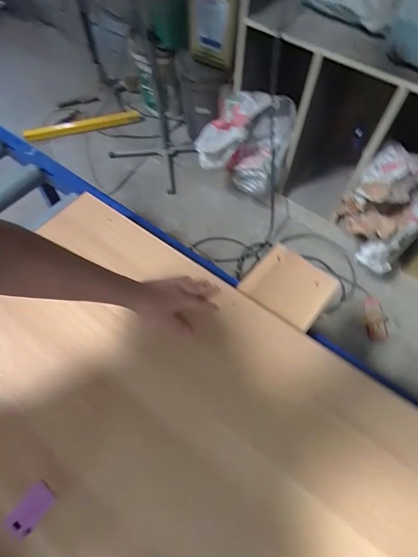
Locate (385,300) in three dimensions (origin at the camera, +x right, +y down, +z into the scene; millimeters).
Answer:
(751, 92, 1446)

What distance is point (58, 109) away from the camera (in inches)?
83.25

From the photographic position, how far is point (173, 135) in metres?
1.859

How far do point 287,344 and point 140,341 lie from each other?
0.815 feet

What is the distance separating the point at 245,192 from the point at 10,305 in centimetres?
114.6

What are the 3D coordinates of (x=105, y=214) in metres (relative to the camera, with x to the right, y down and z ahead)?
(-0.219, -0.136, 0.722)

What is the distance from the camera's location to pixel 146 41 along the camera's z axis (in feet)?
4.858

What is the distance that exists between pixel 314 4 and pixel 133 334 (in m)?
1.133

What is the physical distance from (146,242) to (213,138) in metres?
0.848

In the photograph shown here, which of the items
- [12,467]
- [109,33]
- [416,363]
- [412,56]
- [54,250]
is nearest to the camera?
[54,250]

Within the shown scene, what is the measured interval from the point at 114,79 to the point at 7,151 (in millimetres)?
1282

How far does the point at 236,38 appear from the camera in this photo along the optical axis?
1306 millimetres

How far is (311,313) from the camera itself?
0.712 metres

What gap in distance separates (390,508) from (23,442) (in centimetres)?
53.3

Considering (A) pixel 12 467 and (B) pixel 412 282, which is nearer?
(A) pixel 12 467

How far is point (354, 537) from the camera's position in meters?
0.456

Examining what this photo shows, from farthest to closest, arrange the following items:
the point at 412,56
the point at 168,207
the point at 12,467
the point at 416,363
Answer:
1. the point at 168,207
2. the point at 416,363
3. the point at 412,56
4. the point at 12,467

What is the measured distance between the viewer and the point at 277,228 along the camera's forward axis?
5.086ft

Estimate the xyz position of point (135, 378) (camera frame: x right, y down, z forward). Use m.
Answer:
(-0.121, 0.165, 0.559)

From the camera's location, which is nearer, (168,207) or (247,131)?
(247,131)

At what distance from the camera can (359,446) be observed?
50.4 centimetres

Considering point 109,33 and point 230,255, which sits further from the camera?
point 109,33

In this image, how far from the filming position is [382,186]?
105.7 cm
